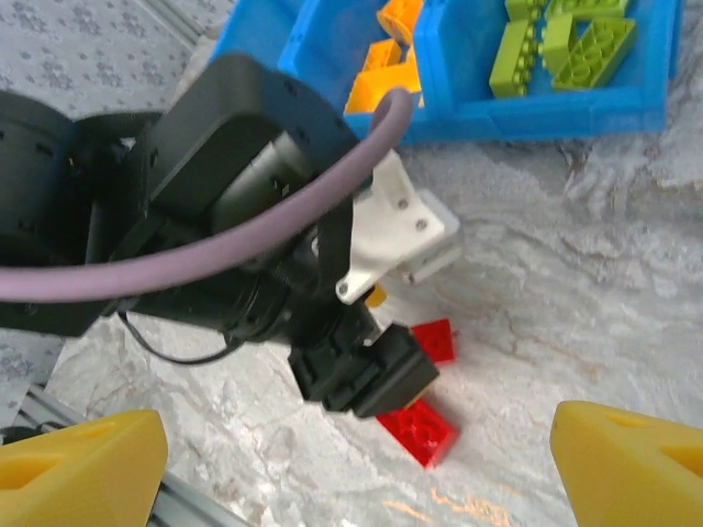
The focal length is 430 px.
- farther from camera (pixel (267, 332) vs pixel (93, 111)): Pixel (93, 111)
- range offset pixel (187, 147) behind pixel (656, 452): 3 inches
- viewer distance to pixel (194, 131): 5 inches
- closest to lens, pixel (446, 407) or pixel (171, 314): Pixel (171, 314)
